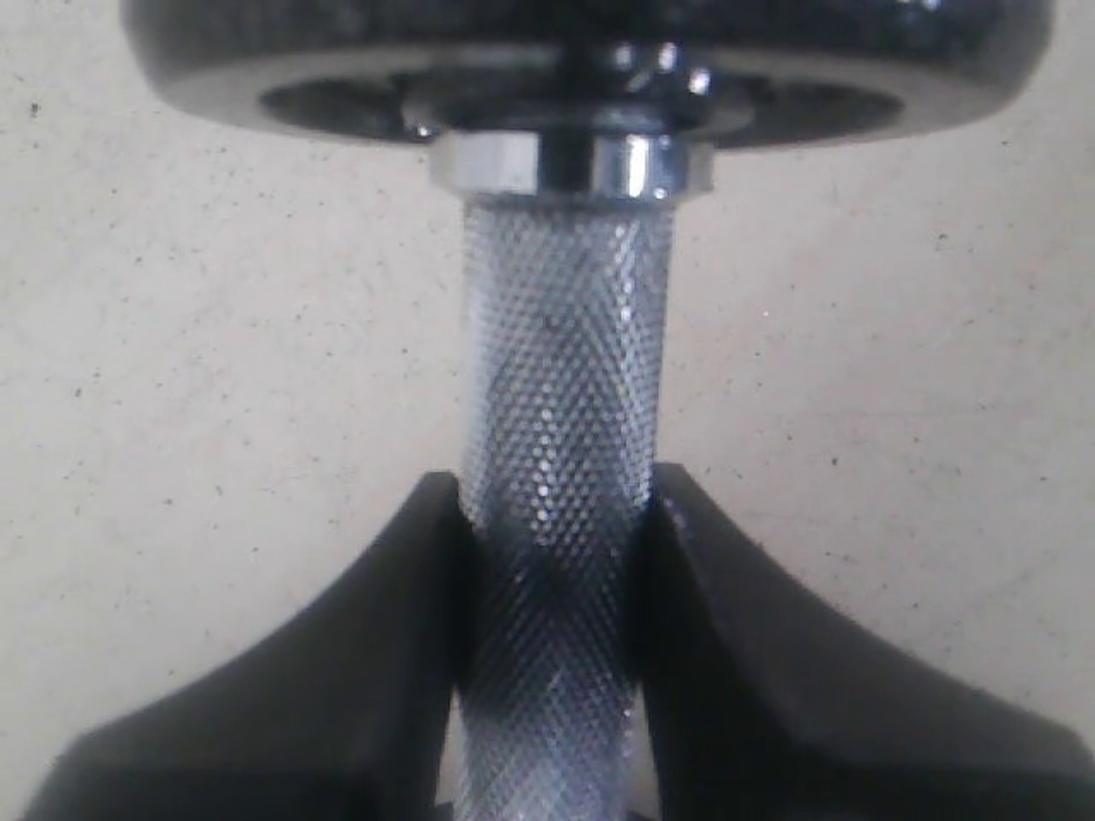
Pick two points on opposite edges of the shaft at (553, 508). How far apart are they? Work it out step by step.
True size ≈ 2.2 cm
Edge pixels: (464, 508), (643, 510)
Size in the image = √((643 − 464)² + (510 − 508)²) = 179 px
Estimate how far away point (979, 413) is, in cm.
17.9
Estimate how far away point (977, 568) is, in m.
0.18
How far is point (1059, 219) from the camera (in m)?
0.18
